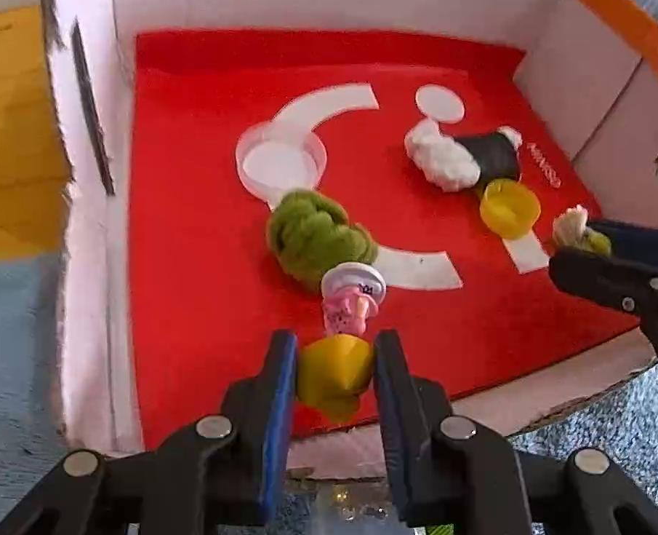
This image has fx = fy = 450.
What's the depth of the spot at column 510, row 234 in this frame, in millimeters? 207 millimeters
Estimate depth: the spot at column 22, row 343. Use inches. 5.6 inches
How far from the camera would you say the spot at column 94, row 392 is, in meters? 0.117 meters
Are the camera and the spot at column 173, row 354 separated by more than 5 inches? Yes
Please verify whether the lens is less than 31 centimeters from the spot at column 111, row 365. Yes
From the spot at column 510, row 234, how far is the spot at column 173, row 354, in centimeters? 16.3 centimeters
